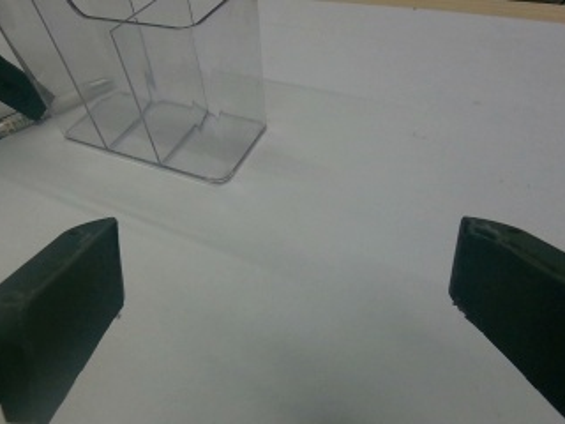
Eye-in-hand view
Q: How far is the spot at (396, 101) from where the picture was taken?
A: The spot at (396, 101) sits about 9.9 in away.
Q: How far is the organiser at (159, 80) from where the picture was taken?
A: The organiser at (159, 80) sits about 6.6 in away.
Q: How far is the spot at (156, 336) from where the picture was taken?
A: The spot at (156, 336) sits about 6.1 in away.
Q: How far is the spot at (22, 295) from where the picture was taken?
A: The spot at (22, 295) sits about 2.3 in away.
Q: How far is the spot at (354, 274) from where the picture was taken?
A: The spot at (354, 274) sits about 6.8 in away.
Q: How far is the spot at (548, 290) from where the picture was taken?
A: The spot at (548, 290) sits about 2.8 in away.
